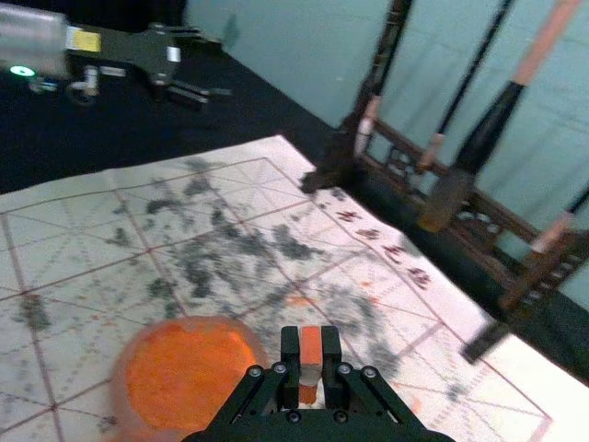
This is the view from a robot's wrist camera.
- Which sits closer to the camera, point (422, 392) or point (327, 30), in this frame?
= point (422, 392)
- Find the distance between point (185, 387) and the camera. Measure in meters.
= 0.226
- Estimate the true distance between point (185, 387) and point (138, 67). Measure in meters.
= 0.285
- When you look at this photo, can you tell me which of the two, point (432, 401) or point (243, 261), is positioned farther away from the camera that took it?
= point (243, 261)
